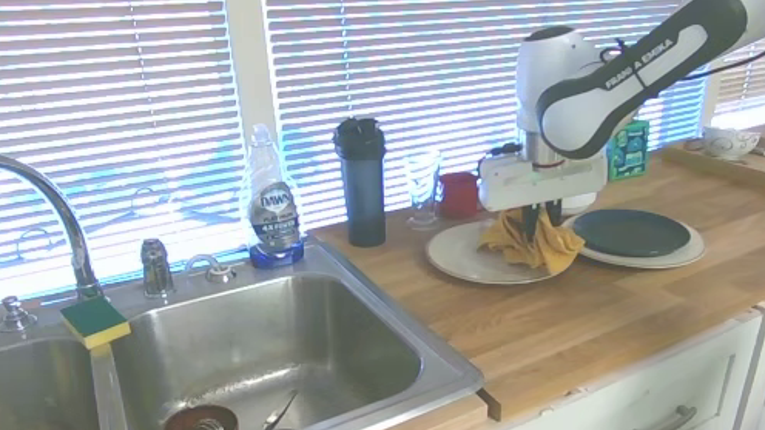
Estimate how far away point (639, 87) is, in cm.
68.3
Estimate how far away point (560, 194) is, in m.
0.951
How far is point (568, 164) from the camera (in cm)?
92.4
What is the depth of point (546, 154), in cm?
88.1
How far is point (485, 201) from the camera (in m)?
0.931
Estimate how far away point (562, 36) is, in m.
0.800
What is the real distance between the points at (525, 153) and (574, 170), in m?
0.094
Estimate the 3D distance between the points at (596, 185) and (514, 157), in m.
0.145
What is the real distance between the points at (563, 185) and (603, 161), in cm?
6.9
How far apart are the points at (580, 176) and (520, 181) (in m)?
0.096
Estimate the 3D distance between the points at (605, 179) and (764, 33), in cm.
34.0
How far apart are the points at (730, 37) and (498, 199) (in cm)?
38.6
